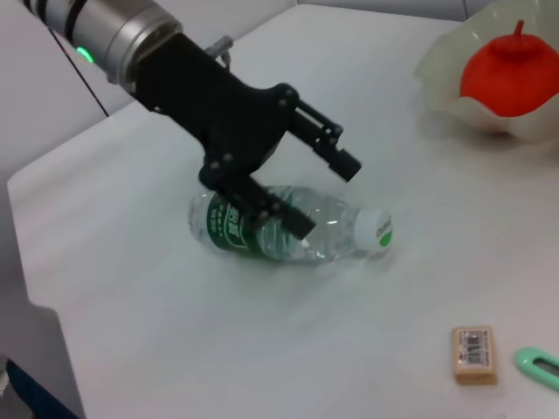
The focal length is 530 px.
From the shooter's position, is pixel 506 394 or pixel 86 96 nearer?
pixel 506 394

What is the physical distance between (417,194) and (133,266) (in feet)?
0.919

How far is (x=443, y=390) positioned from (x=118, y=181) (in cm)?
51.3

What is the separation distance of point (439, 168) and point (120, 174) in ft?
1.402

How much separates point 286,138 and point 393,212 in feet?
0.685

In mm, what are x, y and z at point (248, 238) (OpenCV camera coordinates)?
(-28, 21, 404)

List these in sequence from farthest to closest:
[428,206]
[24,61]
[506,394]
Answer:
[24,61], [428,206], [506,394]

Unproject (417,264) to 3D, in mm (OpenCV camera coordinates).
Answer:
(95, 39, 383)

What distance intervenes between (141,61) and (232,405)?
0.747 ft

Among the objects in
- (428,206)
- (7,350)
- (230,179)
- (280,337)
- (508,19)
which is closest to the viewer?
(230,179)

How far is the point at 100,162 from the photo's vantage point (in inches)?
29.92

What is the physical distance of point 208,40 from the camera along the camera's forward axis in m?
0.938

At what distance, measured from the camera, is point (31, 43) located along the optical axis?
812 mm

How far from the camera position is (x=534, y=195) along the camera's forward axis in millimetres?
391

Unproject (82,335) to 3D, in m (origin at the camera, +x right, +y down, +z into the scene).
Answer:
(-0.178, 0.110, 0.469)

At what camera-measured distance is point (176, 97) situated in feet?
1.083

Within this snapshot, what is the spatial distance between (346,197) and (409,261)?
0.107 m

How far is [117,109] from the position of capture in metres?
0.915

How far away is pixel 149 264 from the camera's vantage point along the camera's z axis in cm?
51.4

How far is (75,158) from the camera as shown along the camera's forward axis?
0.807 meters

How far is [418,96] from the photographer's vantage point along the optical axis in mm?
566

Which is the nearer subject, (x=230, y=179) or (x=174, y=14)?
(x=230, y=179)

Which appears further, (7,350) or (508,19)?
(7,350)
